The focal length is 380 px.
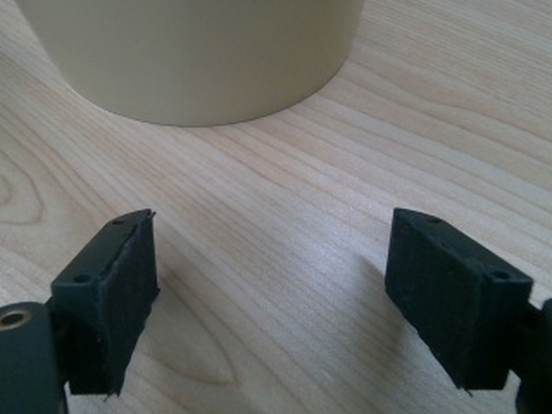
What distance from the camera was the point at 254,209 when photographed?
0.386 ft

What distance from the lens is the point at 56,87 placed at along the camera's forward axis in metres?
0.14

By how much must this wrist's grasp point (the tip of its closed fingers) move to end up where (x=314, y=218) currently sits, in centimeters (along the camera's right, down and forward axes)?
(1.4, -0.3, 0.5)

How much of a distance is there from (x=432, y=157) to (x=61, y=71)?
0.14 meters

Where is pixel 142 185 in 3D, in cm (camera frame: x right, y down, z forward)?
(-4.4, -0.7, 11.9)

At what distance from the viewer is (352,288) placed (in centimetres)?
10.8

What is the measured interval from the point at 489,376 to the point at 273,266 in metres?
0.06

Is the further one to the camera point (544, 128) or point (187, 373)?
point (544, 128)

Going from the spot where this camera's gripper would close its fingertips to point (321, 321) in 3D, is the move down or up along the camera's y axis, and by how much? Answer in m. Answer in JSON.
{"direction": "down", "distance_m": 0.024}

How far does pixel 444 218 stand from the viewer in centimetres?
12.2

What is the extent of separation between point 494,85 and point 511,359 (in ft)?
0.40

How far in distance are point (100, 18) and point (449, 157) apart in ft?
0.39

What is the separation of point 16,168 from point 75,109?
0.100 ft

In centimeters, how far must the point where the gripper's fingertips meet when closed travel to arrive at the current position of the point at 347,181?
3.2

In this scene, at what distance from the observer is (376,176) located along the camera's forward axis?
0.420 ft

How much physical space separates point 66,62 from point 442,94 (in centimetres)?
14.0

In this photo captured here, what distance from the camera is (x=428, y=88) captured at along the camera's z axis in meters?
0.15

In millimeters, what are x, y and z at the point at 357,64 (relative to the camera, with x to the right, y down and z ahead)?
(33, -58, 157)

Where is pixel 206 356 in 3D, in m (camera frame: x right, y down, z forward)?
(-0.018, 0.038, 0.095)

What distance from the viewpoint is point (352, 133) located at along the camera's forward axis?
5.40 inches

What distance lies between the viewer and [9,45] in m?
0.15

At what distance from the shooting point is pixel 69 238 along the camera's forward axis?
10.7 cm

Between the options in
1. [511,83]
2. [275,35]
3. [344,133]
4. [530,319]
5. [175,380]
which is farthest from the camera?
[511,83]

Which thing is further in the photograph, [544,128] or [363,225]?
[544,128]

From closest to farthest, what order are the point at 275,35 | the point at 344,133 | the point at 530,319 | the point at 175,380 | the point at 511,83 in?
the point at 530,319 → the point at 175,380 → the point at 275,35 → the point at 344,133 → the point at 511,83

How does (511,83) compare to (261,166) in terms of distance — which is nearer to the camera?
(261,166)

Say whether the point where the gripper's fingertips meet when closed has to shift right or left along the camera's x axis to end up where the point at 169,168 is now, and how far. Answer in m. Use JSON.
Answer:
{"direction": "left", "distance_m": 0.034}
